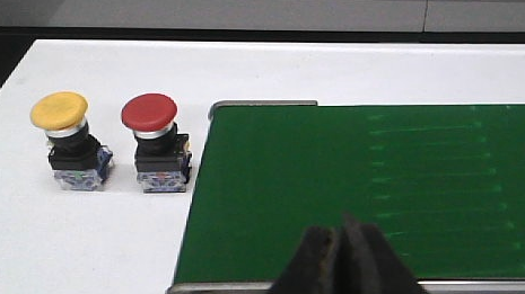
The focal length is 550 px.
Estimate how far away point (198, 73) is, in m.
0.551
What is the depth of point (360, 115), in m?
0.402
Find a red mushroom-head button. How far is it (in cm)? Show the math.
Pixel: (149, 112)
Opposite edges: (122, 112), (175, 112)
Apparent size = 175 - 122 = 53 px
Actual size ≈ 3.7 cm
Depth = focal length * actual size / apparent size = 550 * 3.7 / 53 = 38.4 cm
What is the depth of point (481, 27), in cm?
59.0
